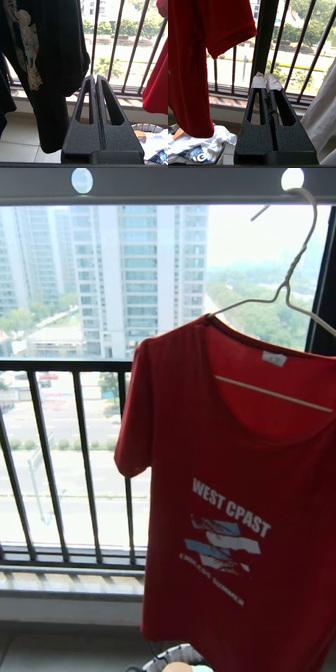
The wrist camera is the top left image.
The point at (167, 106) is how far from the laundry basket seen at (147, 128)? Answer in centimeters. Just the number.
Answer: 43.6
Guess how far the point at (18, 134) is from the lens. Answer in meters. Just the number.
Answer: 1.275
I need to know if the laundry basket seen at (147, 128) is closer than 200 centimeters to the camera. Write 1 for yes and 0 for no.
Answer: 1
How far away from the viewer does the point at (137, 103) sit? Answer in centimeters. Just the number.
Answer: 119.6
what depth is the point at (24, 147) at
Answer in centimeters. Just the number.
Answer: 119.5
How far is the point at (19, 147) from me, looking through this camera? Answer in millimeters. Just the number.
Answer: 1193
